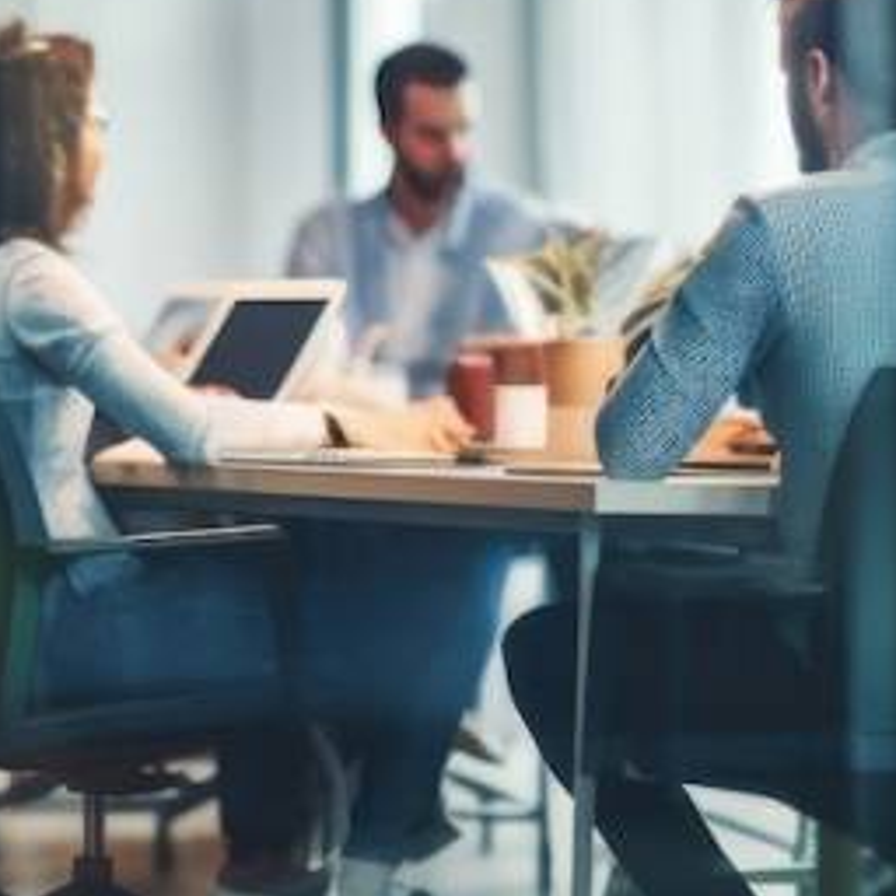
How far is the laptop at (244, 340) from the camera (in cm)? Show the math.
Edge pixels: (145, 340), (341, 340)
Real span ≈ 29.4 cm
Apparent span = 341 − 145 = 196 px
Focal length ≈ 3940 px
Depth = focal length × real span / apparent span = 3940 × 29.4 / 196 = 591.0 cm
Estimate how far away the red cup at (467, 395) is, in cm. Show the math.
Edge pixels: (480, 348), (479, 442)
Real span ≈ 12.8 cm
Apparent span = √((480 − 479)² + (442 − 348)²) = 94 px
Depth = focal length × real span / apparent span = 3940 × 12.8 / 94 = 536.5 cm
